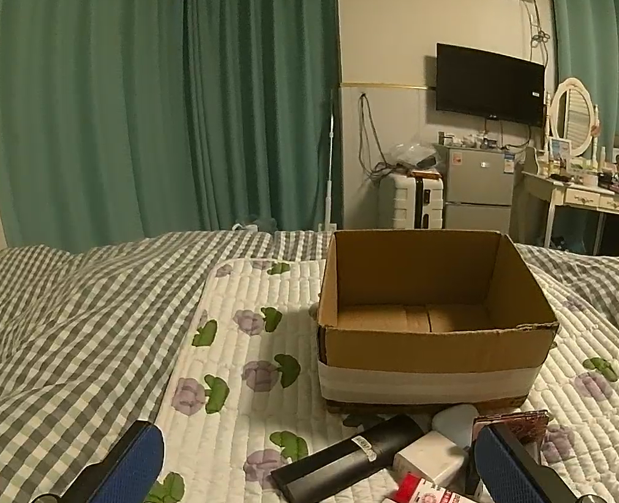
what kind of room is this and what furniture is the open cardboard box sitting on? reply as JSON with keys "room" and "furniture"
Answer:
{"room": "bedroom", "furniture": "bed"}
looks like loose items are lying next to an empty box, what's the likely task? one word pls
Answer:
packing
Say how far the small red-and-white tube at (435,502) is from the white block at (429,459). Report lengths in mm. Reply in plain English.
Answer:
The direct distance between the small red-and-white tube at (435,502) and the white block at (429,459) works out to 52 mm.
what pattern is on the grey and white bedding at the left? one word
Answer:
checkered
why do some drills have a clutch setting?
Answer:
It limits the torque so screws don't get overdriven or stripped.
